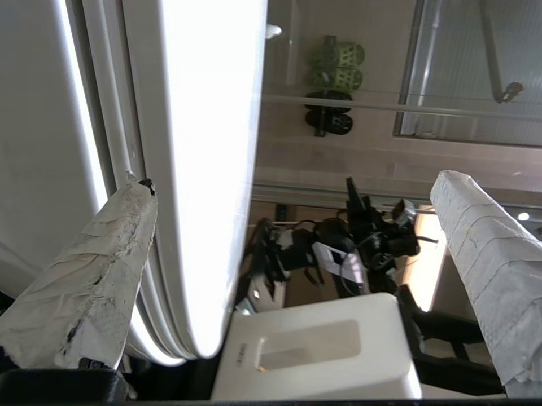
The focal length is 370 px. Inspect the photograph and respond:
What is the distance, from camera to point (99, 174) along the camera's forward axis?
200mm

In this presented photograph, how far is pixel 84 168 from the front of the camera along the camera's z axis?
19.6cm

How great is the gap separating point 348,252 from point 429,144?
3.903ft

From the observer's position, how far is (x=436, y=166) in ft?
5.678

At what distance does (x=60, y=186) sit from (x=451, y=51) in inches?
69.45

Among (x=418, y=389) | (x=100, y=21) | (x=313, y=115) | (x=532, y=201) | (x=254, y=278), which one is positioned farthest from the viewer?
(x=313, y=115)

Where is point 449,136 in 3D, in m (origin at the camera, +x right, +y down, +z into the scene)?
(0.814, -0.306, 1.703)

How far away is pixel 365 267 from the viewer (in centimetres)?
76.4

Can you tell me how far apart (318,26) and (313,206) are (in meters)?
0.790

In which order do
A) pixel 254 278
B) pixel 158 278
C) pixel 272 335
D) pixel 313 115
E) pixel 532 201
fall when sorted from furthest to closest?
pixel 313 115
pixel 532 201
pixel 254 278
pixel 272 335
pixel 158 278

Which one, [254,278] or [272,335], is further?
[254,278]

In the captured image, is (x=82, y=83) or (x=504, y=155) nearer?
(x=82, y=83)

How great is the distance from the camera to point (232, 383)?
471 mm

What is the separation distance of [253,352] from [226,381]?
5.4cm

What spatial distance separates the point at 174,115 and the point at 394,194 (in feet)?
4.190

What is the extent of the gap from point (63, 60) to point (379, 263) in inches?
26.96

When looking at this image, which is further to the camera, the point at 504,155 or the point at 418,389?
the point at 504,155

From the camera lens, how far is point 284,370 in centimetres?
46.8

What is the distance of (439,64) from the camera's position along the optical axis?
5.290 ft

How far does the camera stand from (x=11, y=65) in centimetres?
16.9

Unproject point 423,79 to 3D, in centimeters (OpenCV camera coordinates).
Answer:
(67.1, -54.6, 163.7)

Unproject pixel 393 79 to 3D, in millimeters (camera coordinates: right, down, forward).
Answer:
(542, -548, 1642)

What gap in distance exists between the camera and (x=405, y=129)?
172.2cm
